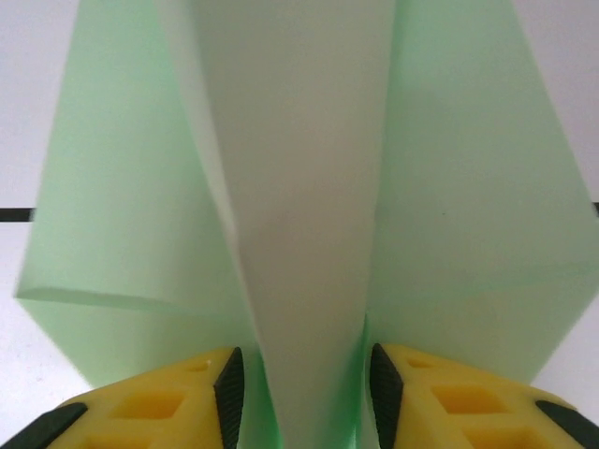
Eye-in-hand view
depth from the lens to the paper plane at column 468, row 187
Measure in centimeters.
About 9.5 cm from the camera.

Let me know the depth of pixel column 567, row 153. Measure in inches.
3.6 in or so.

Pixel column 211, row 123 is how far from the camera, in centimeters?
About 9.5 cm from the camera.

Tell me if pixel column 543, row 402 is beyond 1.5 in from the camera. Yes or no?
Yes

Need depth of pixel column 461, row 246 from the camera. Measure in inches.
The camera is 3.8 in from pixel column 461, row 246.

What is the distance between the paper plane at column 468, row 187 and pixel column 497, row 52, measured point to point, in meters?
~0.034 m

